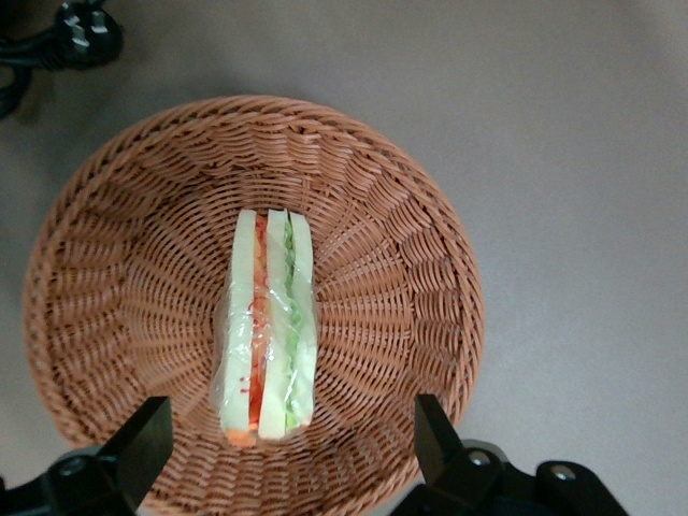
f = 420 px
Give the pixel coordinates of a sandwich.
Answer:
(270,334)
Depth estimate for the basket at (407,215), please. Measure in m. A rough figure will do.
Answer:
About 0.28 m.
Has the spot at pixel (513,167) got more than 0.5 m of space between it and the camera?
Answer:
No
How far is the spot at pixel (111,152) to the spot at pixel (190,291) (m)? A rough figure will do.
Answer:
It's about 0.11 m.
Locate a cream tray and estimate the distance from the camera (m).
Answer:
No cream tray in view, so I can't say.
